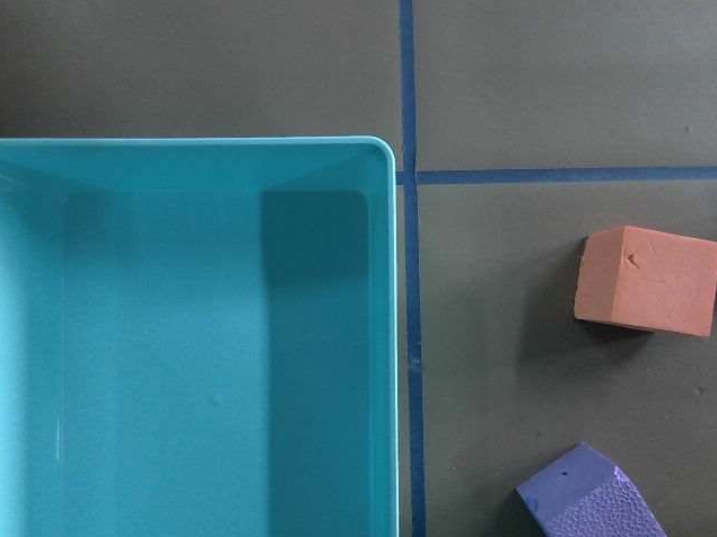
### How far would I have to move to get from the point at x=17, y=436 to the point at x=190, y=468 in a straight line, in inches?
4.4 in

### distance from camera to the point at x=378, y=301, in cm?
34.2 cm

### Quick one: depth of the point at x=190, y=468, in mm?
368 mm

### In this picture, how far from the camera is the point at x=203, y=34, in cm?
38.1 cm

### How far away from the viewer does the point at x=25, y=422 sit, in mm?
345 mm

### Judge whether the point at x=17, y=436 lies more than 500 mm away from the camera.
no

